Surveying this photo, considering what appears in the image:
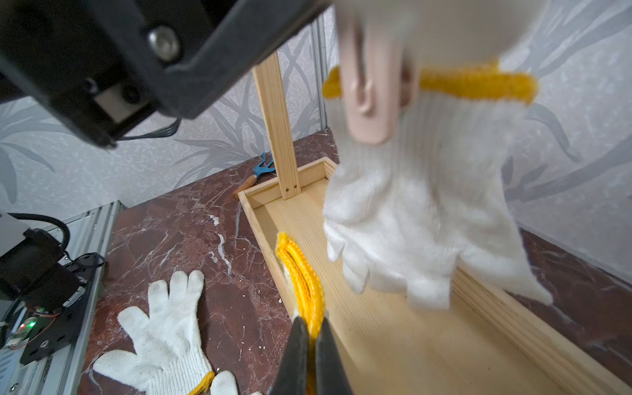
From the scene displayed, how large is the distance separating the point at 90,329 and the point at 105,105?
0.484m

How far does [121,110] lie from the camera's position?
7.5 centimetres

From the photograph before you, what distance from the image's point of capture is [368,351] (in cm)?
28.4

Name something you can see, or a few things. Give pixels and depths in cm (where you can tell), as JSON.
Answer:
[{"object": "beige clip", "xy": [371, 102]}, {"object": "clipped glove", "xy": [427, 205]}, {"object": "base tray", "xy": [409, 342], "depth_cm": 28.5}]

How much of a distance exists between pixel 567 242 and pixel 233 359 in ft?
1.833

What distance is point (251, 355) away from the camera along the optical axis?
30.6cm

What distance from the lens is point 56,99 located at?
0.060m

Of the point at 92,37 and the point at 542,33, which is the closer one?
the point at 92,37

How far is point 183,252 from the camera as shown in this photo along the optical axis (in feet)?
1.524

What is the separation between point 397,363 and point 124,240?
0.603 m

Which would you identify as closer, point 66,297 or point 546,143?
point 546,143

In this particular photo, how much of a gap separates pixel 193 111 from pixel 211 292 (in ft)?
1.266

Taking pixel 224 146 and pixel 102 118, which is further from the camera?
pixel 224 146

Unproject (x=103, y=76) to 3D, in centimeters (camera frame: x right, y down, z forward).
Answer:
(-6.4, -3.5, 6.9)

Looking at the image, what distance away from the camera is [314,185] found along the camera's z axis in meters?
0.564

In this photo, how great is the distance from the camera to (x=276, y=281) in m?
0.325

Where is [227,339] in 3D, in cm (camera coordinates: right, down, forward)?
(-11.9, 19.2, 32.6)

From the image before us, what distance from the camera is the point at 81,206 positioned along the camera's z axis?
2.053 ft
